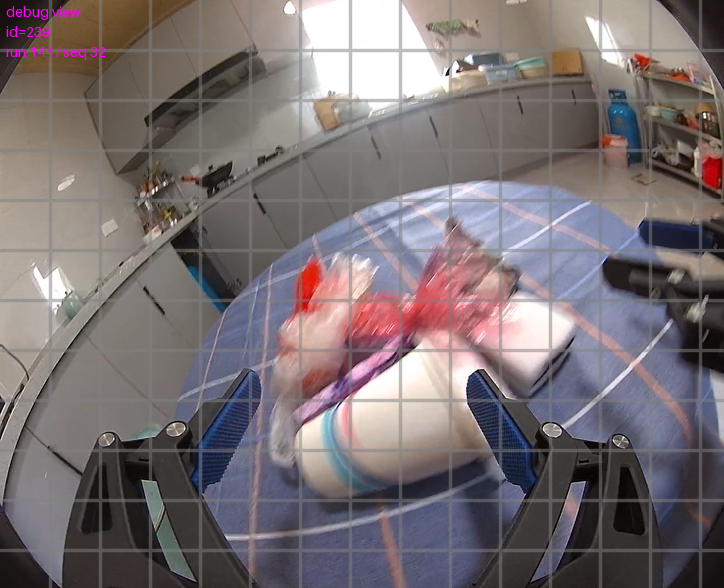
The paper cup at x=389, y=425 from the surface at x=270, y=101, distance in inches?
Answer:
94.9 inches
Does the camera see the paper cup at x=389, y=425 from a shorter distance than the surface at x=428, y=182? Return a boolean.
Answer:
True
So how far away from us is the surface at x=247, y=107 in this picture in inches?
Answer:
67.7 inches
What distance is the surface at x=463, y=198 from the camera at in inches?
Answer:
16.0 inches
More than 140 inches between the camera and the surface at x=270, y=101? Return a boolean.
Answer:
False
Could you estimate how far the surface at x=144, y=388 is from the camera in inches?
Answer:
28.4 inches
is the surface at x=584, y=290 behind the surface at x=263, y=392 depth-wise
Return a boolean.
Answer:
False
